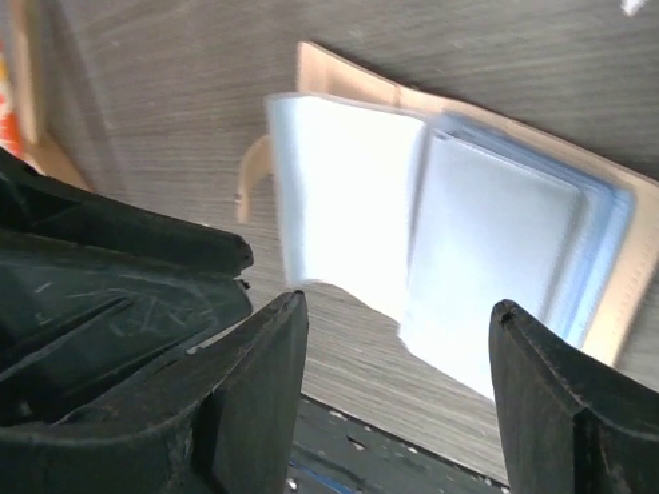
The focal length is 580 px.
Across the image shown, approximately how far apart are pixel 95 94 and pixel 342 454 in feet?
0.951

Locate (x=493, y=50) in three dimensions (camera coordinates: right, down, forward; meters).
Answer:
(0.051, -0.062, 0.175)

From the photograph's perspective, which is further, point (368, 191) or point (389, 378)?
point (389, 378)

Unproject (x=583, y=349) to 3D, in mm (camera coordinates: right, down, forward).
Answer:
(81, 33, 176)

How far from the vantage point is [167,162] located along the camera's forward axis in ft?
1.227

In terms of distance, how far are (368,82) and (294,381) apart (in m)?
0.124

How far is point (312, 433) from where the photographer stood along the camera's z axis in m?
0.364

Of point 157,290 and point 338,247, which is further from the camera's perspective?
point 338,247

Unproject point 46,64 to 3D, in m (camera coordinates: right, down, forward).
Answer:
(-0.211, -0.138, 0.464)

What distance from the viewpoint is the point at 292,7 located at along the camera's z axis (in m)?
0.237

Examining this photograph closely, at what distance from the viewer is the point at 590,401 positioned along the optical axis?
7.6 centimetres

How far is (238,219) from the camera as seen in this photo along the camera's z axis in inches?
13.01

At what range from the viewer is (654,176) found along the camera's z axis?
151 millimetres

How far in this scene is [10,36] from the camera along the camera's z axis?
0.435 metres

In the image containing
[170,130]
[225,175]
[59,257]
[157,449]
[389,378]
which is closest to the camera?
[157,449]

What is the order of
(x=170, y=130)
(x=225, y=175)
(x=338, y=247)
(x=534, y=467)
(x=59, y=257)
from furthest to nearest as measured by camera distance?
(x=170, y=130)
(x=225, y=175)
(x=338, y=247)
(x=59, y=257)
(x=534, y=467)

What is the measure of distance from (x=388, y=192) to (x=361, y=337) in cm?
9.7

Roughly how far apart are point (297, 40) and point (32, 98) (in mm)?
319

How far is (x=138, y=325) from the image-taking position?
0.616 feet

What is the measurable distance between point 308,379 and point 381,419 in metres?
0.058

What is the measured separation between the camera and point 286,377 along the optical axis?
0.126m

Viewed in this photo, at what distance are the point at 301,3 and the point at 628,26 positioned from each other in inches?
5.22

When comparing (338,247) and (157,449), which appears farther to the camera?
(338,247)
